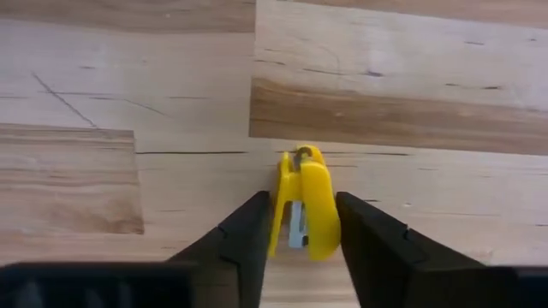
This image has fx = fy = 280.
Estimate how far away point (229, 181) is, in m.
0.110
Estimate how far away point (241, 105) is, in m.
0.098
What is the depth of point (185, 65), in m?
0.092
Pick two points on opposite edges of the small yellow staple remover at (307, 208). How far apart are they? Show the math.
Actual size ≈ 3.6 cm
Edge pixels: (303, 246), (316, 148)
Apparent size = √((316 - 303)² + (246 - 148)²) = 99 px
